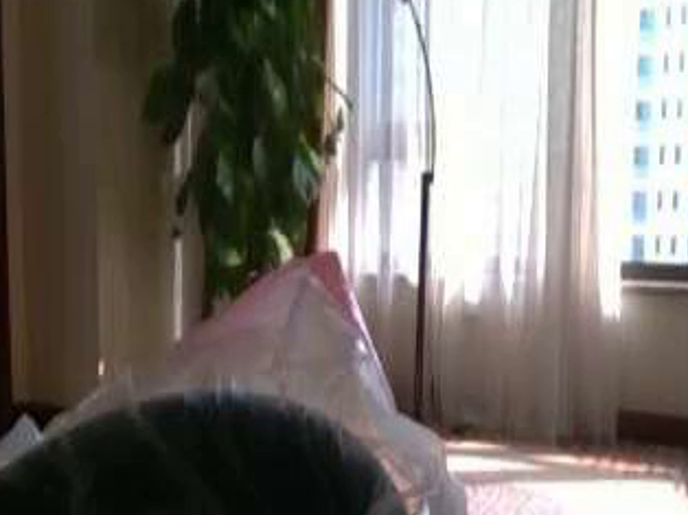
Q: Depth-wise, the surface at (597, 283) or the translucent whitish-pink liner seen at (296, 342): which comes first?
A: translucent whitish-pink liner seen at (296, 342)
Q: Depth-wise, the surface at (69, 347) or the surface at (288, 347): which comes first?
A: surface at (288, 347)
Q: Along the viewing direction, how far away is the surface at (518, 393)? In metres, please. Digits only.
A: 2.83
Q: What depth would a depth sensor at the camera report for the surface at (496, 404)? In metres, please. Digits only.
A: 2.88
Q: Give me the direct distance from the surface at (496, 404) to the translucent whitish-pink liner seen at (296, 342). In metres, please. Digits only.
A: 2.73
Q: How far away from the viewer does the surface at (465, 266) sit? In metres, please. Digits only.
A: 3.00
